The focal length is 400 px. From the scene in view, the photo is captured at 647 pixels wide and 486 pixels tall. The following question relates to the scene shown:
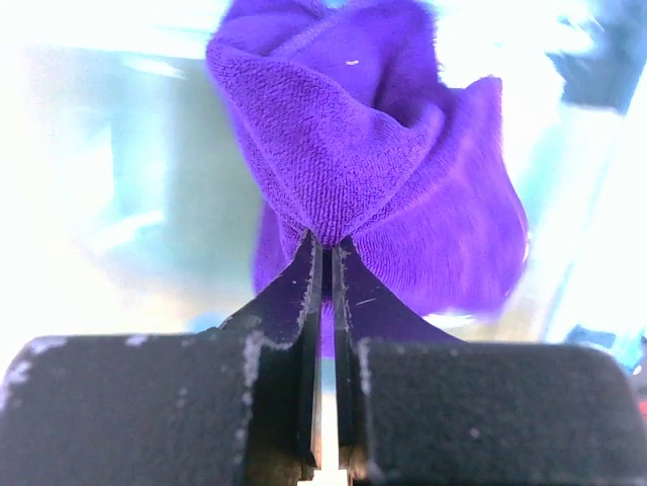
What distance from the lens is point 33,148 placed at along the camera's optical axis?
23.0 centimetres

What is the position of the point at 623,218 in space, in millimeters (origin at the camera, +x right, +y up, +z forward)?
(188, 17, 251)

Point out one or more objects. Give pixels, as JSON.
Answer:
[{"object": "deep-purple towel", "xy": [374, 153]}]

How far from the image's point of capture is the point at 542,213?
0.835ft

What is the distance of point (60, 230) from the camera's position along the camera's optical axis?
25.3cm

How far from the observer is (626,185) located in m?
0.247

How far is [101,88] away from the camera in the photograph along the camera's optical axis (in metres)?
0.224

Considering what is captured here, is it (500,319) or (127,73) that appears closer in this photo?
(127,73)

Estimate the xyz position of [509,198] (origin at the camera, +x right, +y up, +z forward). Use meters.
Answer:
(0.109, 0.028, 0.238)

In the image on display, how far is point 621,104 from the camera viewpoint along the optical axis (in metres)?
0.237

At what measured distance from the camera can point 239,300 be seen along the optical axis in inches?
10.61

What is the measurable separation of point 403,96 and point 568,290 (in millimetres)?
171

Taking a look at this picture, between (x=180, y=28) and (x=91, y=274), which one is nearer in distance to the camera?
(x=180, y=28)

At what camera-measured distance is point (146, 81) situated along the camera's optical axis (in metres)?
0.225

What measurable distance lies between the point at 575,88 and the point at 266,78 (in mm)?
195

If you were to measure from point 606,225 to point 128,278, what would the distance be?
31.6cm

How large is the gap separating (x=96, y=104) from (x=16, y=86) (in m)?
0.037

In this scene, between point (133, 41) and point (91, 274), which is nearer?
point (133, 41)
